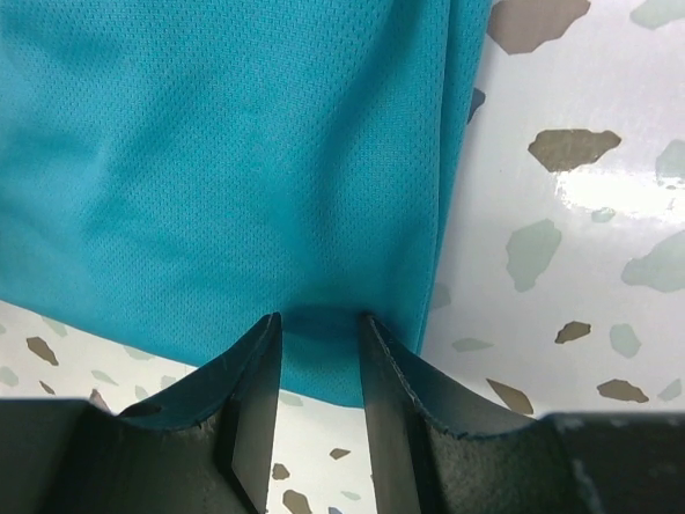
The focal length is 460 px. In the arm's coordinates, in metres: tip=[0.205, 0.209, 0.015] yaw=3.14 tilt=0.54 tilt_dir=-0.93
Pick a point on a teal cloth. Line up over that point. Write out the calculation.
Teal cloth: at (192, 160)
Spot straight below the gripper: (319, 325)
Error right in the picture ≈ -0.038 m
Error up in the picture ≈ 0.052 m
Picture right, in the arm's axes = (cos(yaw), sin(yaw)) = (cos(3.14), sin(3.14)) = (-1.000, 0.002)
Picture up, in the arm's axes = (-sin(yaw), cos(yaw)) = (-0.002, -1.000)
Move = error right * picture right + error up * picture up = -0.038 * (-1.000, 0.002) + 0.052 * (-0.002, -1.000) = (0.038, -0.052) m
Target = tip + move = (0.205, 0.209) + (0.038, -0.052) = (0.243, 0.157) m
Distance to move = sqrt(0.038^2 + (-0.052)^2) = 0.064 m
Lined up before moving (within 0.02 m)? 0.064 >= 0.02, so no
